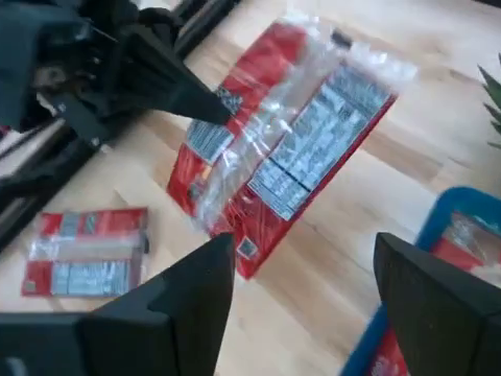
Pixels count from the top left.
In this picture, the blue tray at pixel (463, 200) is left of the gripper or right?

Right.

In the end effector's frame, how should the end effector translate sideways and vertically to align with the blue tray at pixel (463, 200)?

5.8 inches right / 1.9 inches down.

